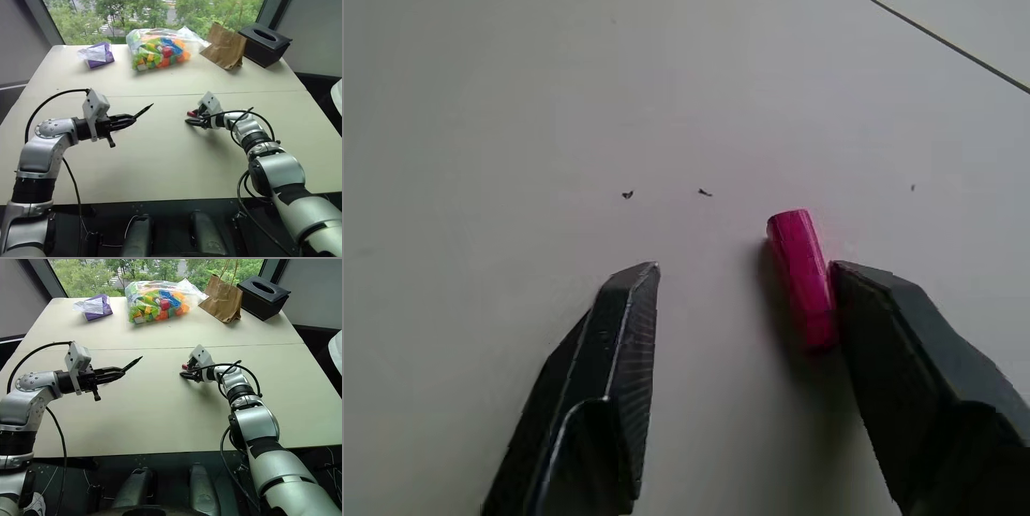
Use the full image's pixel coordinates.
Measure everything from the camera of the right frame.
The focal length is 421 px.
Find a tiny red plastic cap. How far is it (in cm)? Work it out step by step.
Location: (801, 275)
Opposite edges: (785, 212), (828, 348)
Size in pixels = sqrt((828 - 785)^2 + (348 - 212)^2) = 143 px
True size ≈ 3.5 cm
Distance from the camera = focal length * true size / size in pixels = 421 * 3.5 / 143 = 10.3 cm
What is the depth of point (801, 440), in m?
0.085
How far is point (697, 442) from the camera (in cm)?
8.5
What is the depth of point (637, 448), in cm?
7.1
